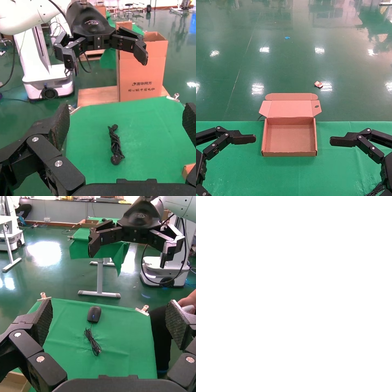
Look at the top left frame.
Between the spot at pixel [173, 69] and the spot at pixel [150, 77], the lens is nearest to the spot at pixel [150, 77].
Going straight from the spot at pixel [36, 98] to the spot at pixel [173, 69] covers 935 mm.
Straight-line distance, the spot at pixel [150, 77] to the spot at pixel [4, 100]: 849 mm.
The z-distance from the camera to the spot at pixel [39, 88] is 1018 mm.
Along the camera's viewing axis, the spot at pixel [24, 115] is 962 mm out.
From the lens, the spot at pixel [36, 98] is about 1061 mm away.
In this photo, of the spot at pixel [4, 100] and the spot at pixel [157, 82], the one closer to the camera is the spot at pixel [157, 82].
